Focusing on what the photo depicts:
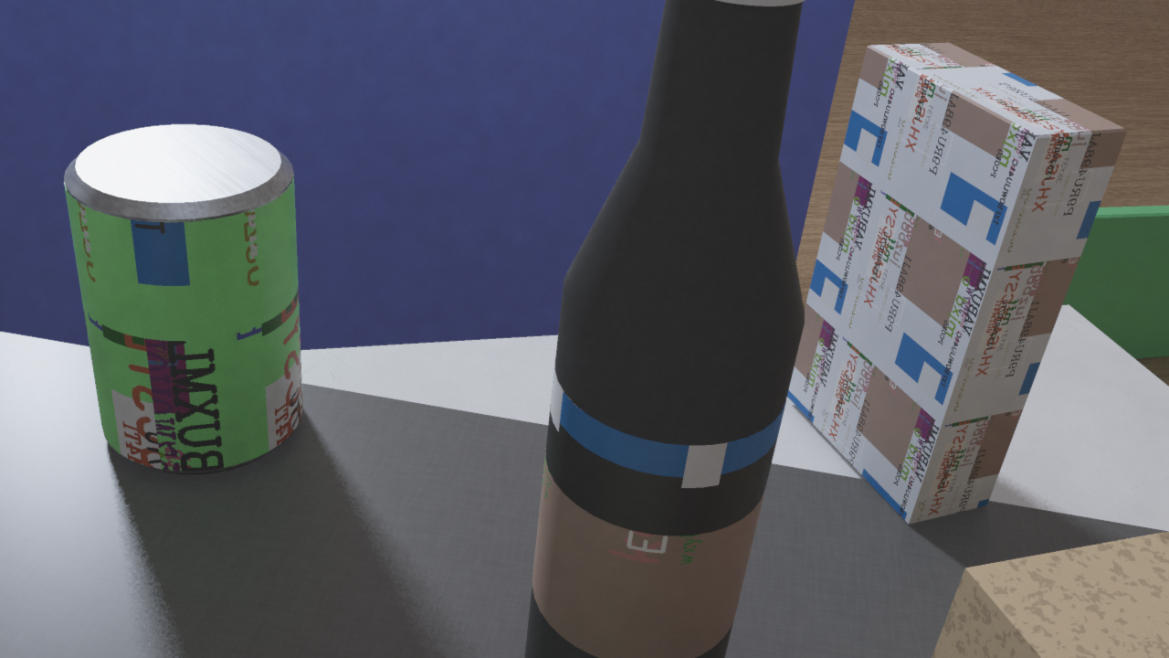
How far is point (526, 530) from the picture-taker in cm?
39.9

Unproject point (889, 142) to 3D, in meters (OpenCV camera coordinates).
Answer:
(0.112, -0.068, 0.404)

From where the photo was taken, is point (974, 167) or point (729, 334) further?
point (974, 167)

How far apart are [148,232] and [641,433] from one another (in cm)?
18.5

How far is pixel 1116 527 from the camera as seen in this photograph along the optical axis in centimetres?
43.5

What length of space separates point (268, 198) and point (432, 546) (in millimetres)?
131

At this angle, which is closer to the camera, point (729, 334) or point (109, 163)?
point (729, 334)

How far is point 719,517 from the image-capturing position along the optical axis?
276mm

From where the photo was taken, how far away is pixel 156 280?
1.178 ft

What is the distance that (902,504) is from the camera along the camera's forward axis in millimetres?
424

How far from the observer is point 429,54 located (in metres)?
0.751

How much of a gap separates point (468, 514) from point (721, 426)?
0.169 metres

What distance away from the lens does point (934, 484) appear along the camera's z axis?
416 millimetres

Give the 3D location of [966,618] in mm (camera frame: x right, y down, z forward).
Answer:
(111, 84, 321)

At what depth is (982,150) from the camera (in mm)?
363

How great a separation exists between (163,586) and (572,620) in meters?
0.146

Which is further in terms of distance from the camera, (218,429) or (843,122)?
(843,122)
